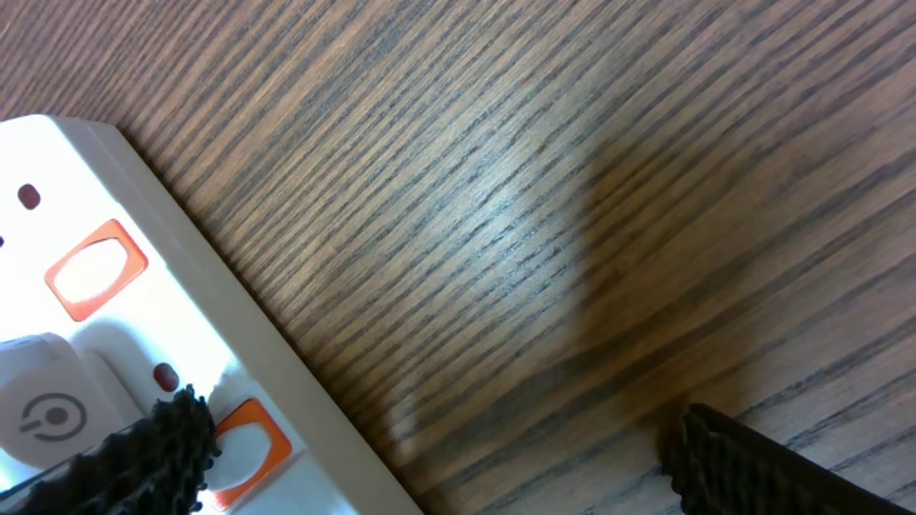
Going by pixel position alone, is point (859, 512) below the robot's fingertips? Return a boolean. True.
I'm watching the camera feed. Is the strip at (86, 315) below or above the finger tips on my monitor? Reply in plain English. In the camera image, the strip at (86, 315) is above the finger tips.
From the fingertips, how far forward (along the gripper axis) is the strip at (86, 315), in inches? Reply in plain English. The fingertips would draw even with the strip at (86, 315) after a forward move of 0.7in.
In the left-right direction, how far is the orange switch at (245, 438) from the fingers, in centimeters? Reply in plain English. The left-right offset of the orange switch at (245, 438) with respect to the end effector is 4.6cm left.
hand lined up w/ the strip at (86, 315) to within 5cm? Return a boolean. False
